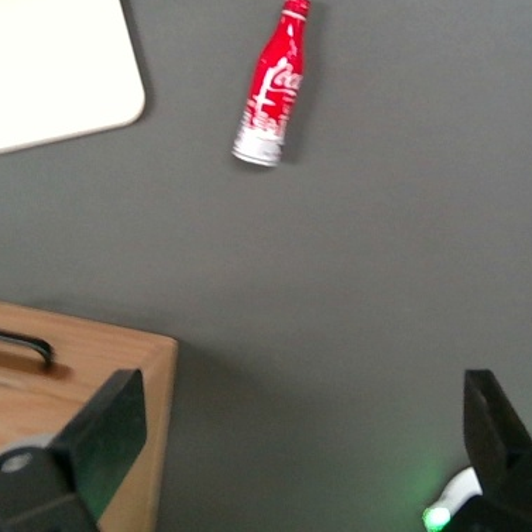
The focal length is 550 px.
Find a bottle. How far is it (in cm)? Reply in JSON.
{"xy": [280, 67], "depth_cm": 58.5}
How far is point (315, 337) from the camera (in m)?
0.684
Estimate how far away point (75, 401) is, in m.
0.511
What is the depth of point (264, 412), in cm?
70.5
